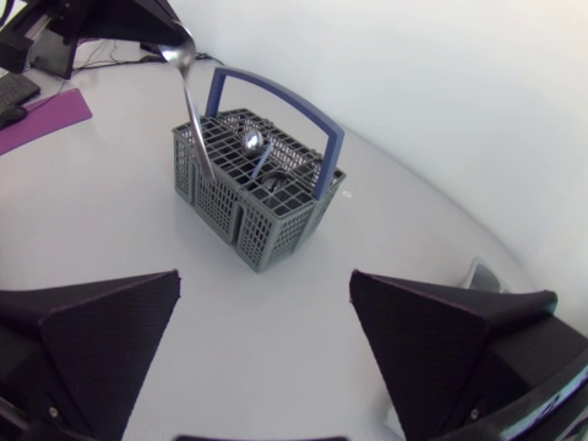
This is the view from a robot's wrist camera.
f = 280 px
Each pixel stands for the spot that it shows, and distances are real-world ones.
Q1. Distance of point (x=290, y=224) relative to point (x=237, y=49)? Tell me briefly.
A1. About 33.5 in apart.

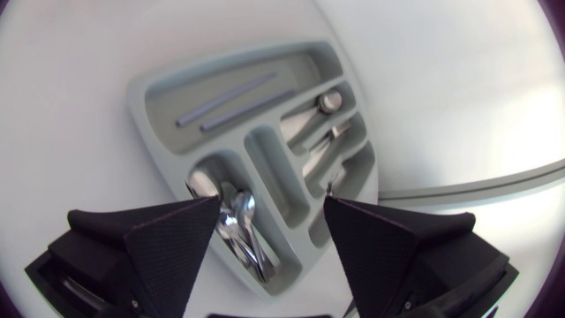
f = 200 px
Q2. Distance of point (x=365, y=233) relative to point (x=424, y=54)? Tell me briefly.
A2. About 24.5 in apart.

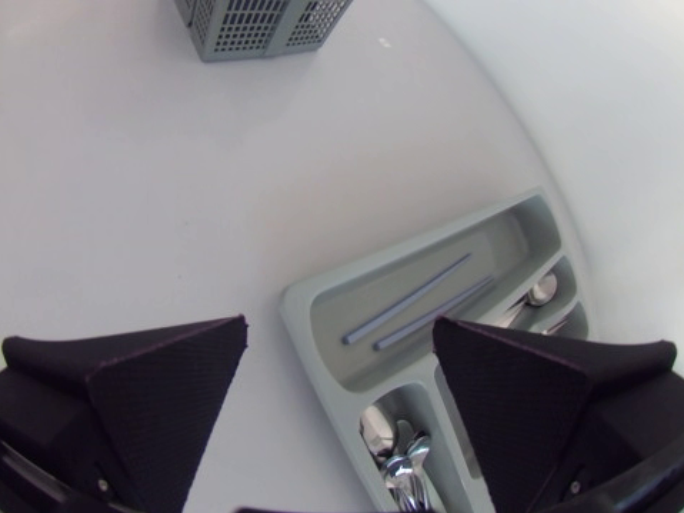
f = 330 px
Q3. Distance of point (x=507, y=395) relative to point (x=354, y=97)? Tell me briefly.
A3. About 12.9 in apart.

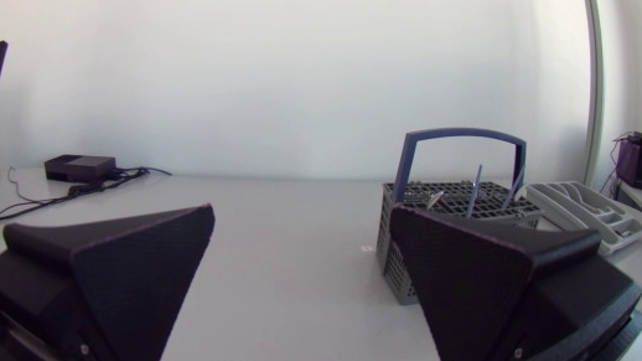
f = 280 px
Q4. Distance of point (x=321, y=267) relative to point (x=247, y=302)? Tell me briefly.
A4. About 5.1 in apart.

